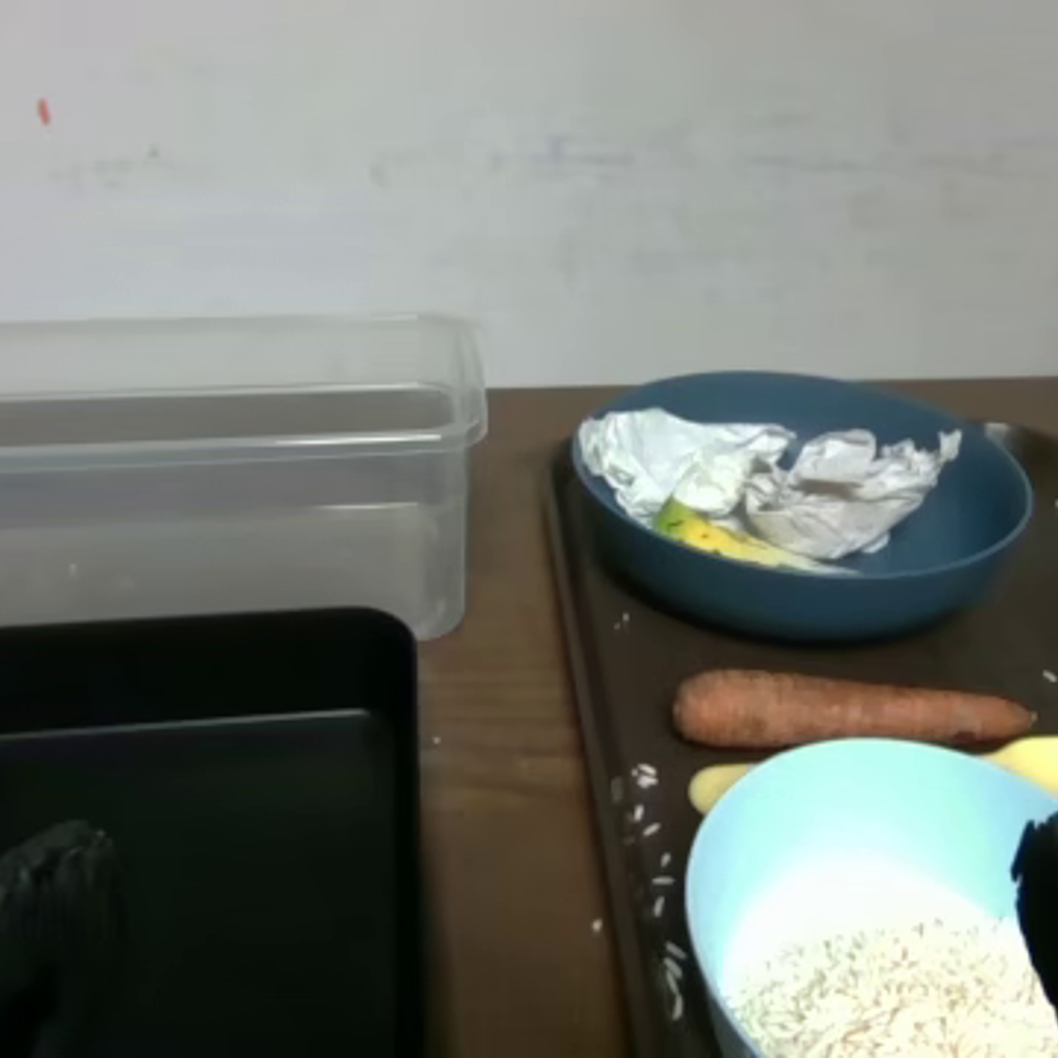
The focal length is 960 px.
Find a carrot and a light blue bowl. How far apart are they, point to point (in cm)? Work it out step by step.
Carrot: at (745, 709), depth ≈ 32.8 cm
Light blue bowl: at (868, 821), depth ≈ 27.6 cm
Offset across the image ≈ 3.5 cm
Depth offset = 32.8 - 27.6 = 5.2 cm
Total distance = √(offset across the image² + depth offset²) = √(3.5² + 5.2²) = 6.3 cm
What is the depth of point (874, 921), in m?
0.27
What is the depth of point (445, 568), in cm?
38.4
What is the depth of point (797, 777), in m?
0.27
